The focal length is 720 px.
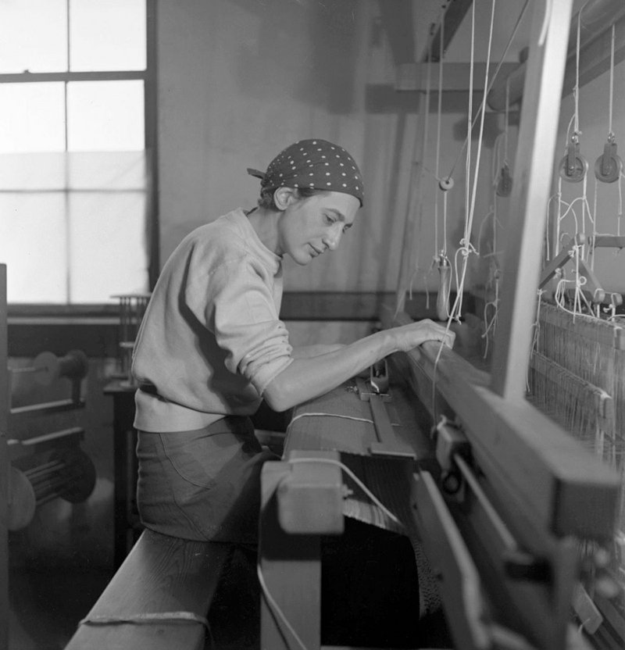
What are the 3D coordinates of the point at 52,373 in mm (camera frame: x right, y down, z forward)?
(-1215, 228, 3354)

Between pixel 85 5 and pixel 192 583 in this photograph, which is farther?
pixel 85 5

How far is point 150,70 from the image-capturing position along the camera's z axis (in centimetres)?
353

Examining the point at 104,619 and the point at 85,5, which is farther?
the point at 85,5

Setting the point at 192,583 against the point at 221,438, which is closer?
the point at 192,583

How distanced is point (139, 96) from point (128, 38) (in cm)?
30

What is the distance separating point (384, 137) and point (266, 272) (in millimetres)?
1869

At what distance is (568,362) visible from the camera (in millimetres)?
1520

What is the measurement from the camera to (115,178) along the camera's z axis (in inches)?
141

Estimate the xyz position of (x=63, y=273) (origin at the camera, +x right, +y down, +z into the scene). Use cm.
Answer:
(-128, -26, 368)

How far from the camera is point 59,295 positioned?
3688mm

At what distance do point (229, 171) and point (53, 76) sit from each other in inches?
45.2

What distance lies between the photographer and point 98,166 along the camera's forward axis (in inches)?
142

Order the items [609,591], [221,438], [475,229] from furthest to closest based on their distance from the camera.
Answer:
1. [475,229]
2. [221,438]
3. [609,591]

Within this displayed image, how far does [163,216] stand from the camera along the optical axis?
3354 millimetres

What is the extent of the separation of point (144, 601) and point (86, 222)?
2.66 m

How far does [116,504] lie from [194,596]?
196 centimetres

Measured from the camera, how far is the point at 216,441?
1.71 metres

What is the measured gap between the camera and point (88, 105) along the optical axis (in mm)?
3635

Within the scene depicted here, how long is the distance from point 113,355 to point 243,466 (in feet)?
6.83

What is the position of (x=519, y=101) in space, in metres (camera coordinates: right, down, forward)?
(0.80, -0.86, 2.77)

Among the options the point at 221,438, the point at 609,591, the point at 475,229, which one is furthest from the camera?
the point at 475,229

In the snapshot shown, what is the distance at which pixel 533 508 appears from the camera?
26.3 inches
